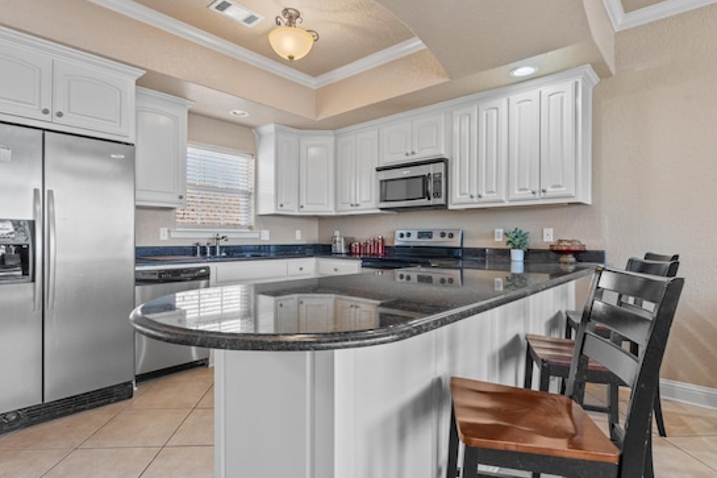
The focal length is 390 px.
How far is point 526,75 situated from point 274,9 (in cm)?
200

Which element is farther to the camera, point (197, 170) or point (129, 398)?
point (197, 170)

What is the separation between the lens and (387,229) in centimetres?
467

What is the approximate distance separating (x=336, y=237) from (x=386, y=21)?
8.60ft

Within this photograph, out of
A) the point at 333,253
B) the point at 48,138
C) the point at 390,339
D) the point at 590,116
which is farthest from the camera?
the point at 333,253

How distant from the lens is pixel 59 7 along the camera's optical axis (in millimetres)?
2492

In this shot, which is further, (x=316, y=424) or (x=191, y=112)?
(x=191, y=112)

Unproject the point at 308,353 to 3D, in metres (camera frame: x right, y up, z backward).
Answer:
(-0.13, -0.30, -1.03)

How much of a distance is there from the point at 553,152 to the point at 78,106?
3.43m

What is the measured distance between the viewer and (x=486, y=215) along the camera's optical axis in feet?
12.6

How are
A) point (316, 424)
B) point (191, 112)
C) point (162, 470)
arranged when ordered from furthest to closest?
1. point (191, 112)
2. point (162, 470)
3. point (316, 424)

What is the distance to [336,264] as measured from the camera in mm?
4253

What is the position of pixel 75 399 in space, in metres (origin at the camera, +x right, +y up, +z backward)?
(-1.87, -1.06, -2.54)

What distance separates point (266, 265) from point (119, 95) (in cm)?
188

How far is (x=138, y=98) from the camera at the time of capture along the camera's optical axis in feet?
10.7

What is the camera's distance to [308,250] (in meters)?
5.15

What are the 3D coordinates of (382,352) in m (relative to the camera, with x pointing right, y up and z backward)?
(0.07, -0.32, -1.13)

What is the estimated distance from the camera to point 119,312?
2.75 metres

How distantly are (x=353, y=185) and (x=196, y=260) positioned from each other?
1920 mm

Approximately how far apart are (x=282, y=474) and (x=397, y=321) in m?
0.59

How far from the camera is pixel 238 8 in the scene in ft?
9.49

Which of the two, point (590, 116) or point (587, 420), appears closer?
point (587, 420)

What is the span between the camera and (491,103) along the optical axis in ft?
11.4
